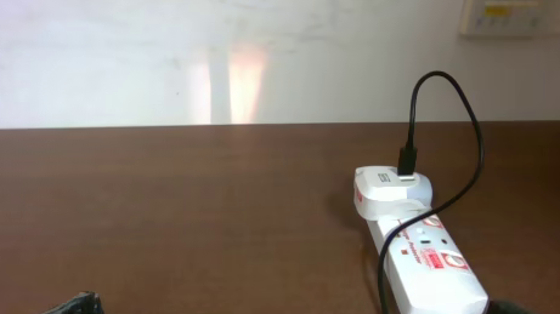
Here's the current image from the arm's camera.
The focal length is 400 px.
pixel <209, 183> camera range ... 18.6 inches
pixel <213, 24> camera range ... 21.8 inches
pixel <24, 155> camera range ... 20.9 inches
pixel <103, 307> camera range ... 12.1 inches
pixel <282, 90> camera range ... 23.7 inches
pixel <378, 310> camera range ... 11.9 inches
